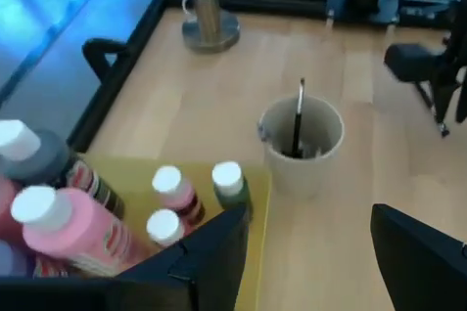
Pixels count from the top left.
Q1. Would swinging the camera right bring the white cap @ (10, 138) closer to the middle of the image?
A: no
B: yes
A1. A

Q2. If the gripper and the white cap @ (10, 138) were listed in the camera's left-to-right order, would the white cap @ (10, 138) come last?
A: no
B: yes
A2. A

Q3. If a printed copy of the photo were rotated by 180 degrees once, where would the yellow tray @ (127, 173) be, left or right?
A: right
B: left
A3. A

